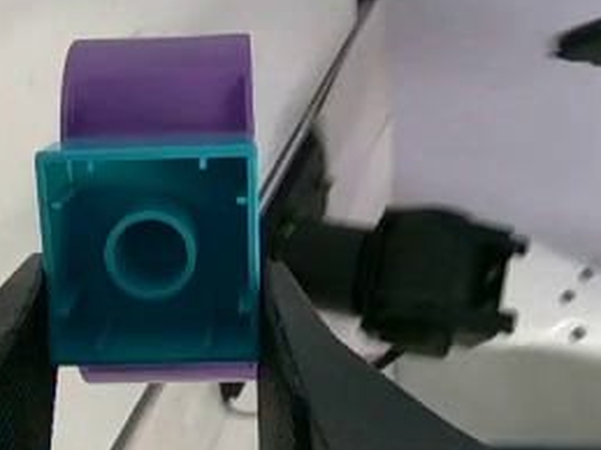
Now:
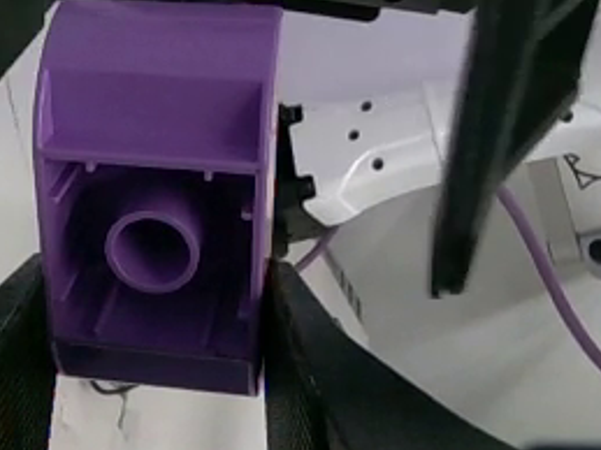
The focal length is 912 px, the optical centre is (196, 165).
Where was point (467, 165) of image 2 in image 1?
moved
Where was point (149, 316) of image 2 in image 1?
moved
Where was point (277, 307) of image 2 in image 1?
on the gripper
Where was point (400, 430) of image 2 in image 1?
on the gripper
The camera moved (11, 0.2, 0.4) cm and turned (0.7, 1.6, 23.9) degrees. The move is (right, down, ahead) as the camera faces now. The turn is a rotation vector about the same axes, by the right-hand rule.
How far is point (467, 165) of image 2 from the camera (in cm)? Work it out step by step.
Match in image 1: it moved, so can't triangulate
Depth ≈ 11.4 cm
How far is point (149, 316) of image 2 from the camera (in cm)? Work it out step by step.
Match in image 1: it moved, so can't triangulate
Depth ≈ 13.1 cm
